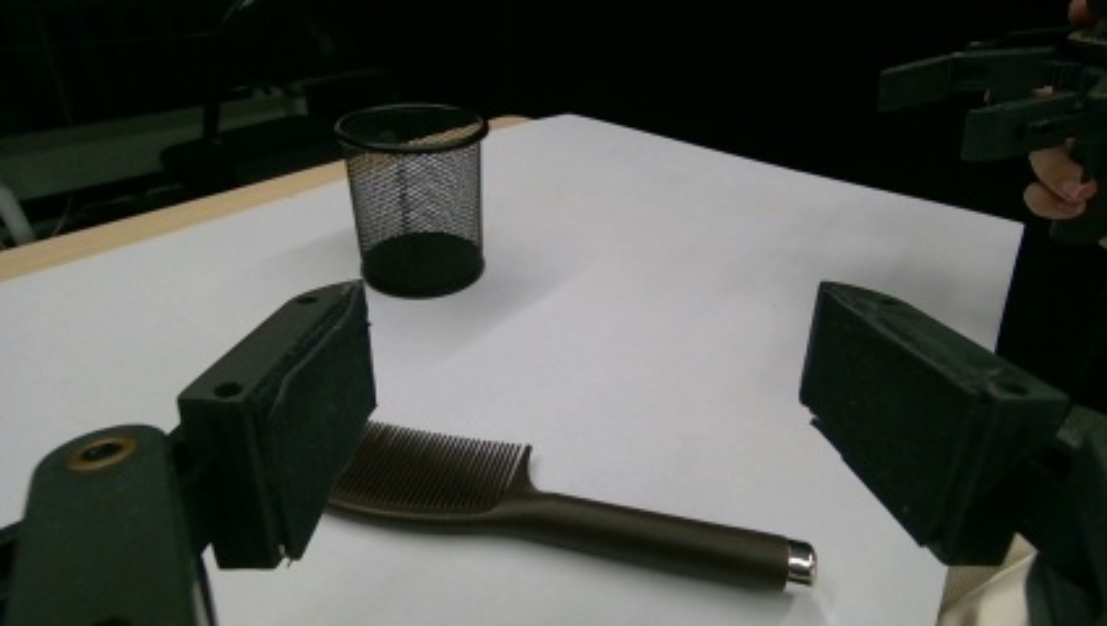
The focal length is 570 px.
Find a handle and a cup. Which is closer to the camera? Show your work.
Handle: pixel (732, 554), depth ≈ 19.9 cm
Cup: pixel (416, 194), depth ≈ 32.1 cm
Depths: 19.9 < 32.1
Closer: handle
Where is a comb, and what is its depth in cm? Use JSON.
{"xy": [429, 481], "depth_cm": 23.5}
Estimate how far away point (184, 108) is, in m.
1.593
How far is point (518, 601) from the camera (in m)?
0.200
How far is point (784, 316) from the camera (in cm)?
36.3
